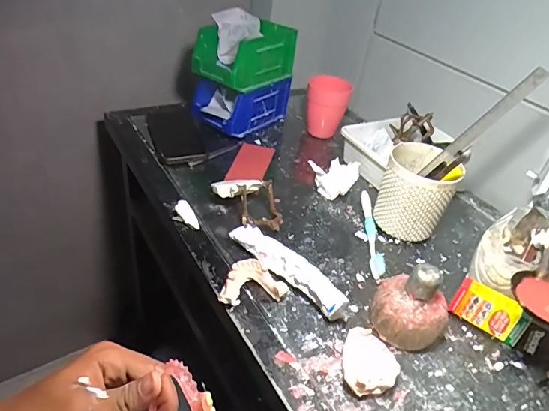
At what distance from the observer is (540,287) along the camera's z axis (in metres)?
0.402

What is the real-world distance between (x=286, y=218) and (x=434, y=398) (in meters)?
0.281

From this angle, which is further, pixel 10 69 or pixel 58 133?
pixel 58 133

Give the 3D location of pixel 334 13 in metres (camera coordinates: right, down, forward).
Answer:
(0.127, -0.406, 0.880)

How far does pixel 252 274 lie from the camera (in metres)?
0.484

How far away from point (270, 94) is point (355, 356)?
1.604 feet

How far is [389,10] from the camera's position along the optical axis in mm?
793

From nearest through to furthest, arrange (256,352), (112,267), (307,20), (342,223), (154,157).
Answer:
(256,352)
(342,223)
(154,157)
(307,20)
(112,267)

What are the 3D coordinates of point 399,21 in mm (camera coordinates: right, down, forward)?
(246, -362, 821)

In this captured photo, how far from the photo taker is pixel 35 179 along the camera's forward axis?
817mm

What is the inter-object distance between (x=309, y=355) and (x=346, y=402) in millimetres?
57

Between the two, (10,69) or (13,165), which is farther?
(13,165)

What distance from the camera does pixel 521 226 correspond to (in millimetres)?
488

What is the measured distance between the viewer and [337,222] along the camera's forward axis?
597 millimetres

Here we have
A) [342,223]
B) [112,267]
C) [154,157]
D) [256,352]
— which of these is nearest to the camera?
[256,352]

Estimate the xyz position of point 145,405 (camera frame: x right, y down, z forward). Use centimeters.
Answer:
(-9.3, 14.3, 29.9)

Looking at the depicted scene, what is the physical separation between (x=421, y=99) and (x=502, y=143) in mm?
343

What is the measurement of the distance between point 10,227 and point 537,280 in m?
0.927

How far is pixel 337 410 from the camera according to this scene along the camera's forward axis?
386mm

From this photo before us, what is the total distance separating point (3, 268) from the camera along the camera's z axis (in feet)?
3.015

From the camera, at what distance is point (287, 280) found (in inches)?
19.01

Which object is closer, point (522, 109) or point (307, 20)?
point (522, 109)

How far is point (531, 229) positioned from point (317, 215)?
0.264m
